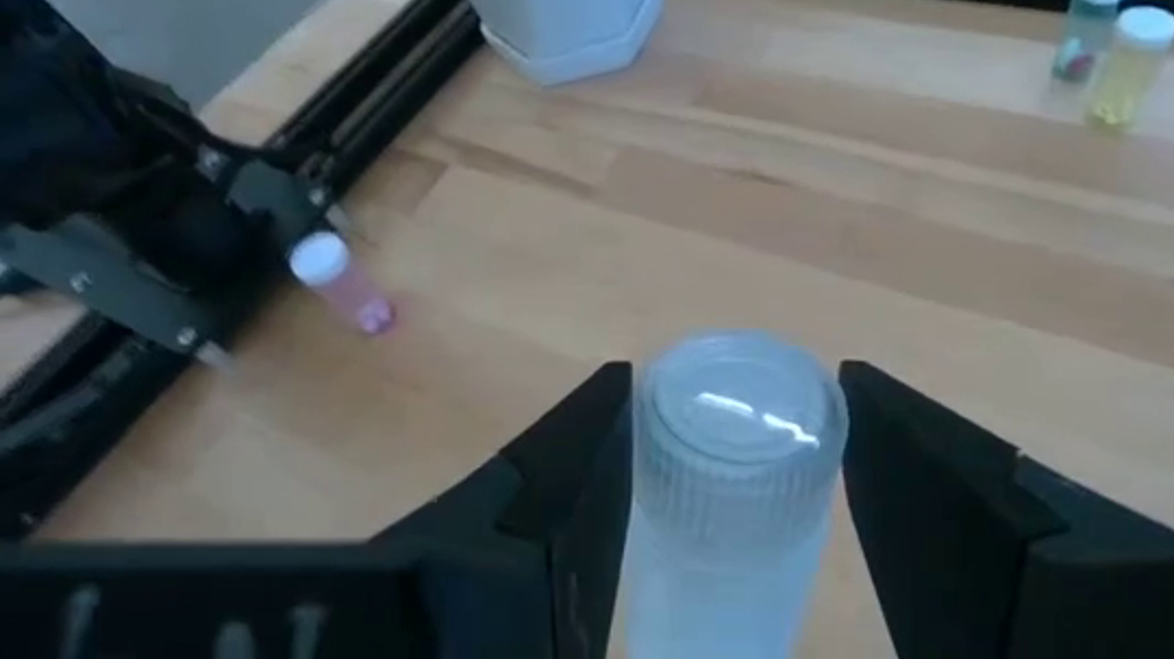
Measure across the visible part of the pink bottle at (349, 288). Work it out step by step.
Actual size ≈ 6.7 cm
Edge pixels: (302, 241), (388, 327)
Size in the image = √((388 - 302)² + (327 - 241)²) = 122 px
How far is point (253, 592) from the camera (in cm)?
3.5
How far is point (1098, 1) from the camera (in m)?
0.375
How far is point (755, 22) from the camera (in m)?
0.501
